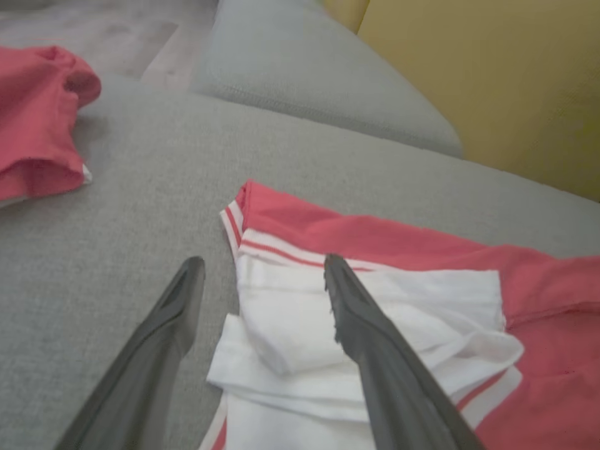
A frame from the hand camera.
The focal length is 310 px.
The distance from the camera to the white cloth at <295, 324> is 14.1 centimetres.
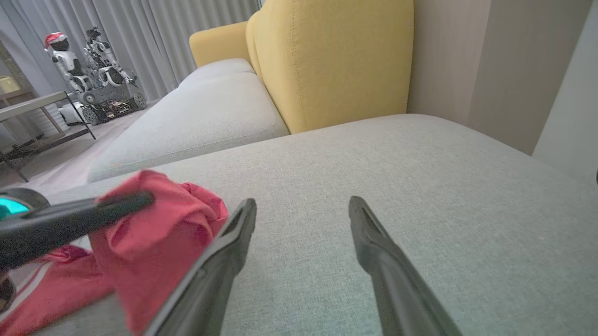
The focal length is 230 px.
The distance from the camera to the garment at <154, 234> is 15.6 centimetres.
